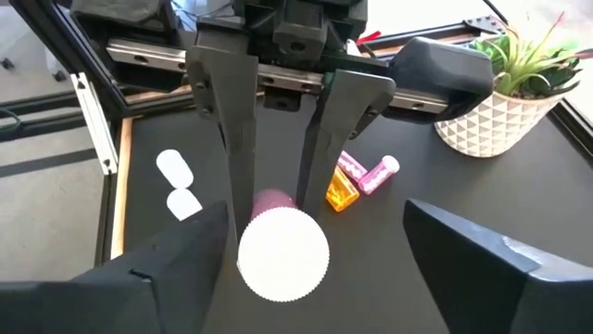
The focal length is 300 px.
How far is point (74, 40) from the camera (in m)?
0.399
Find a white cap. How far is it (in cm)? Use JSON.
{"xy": [283, 263], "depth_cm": 9.3}
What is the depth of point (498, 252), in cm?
6.6
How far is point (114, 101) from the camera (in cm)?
49.9
